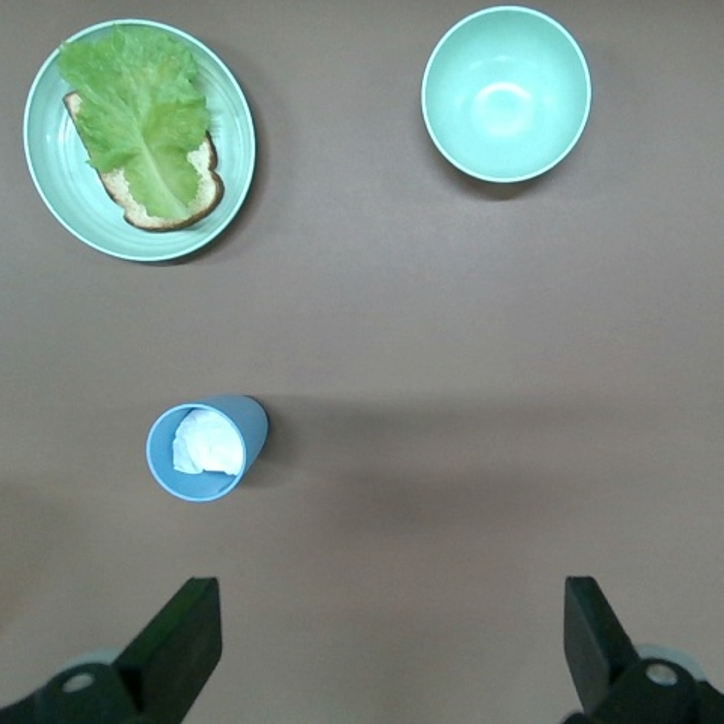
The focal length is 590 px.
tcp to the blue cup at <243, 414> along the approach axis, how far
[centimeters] 33.3 cm
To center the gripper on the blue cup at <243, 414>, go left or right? left
